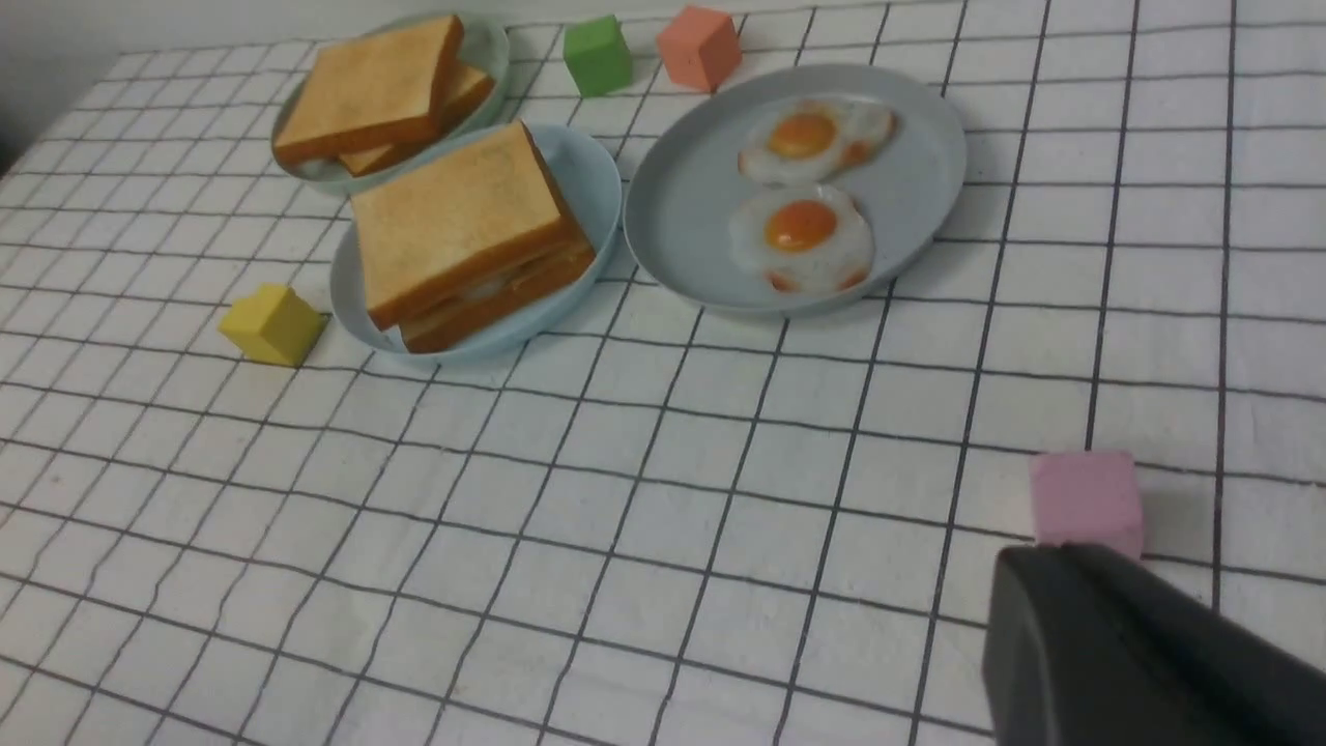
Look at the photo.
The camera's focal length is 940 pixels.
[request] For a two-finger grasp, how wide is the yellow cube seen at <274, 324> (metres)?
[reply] 0.048 metres
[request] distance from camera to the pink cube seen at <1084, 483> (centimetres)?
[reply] 34.3 centimetres
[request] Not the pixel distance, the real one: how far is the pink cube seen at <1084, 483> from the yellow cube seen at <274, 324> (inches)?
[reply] 17.2 inches
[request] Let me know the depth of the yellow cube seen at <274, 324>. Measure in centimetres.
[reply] 54.4 centimetres
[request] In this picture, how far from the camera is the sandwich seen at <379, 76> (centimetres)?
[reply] 65.2 centimetres
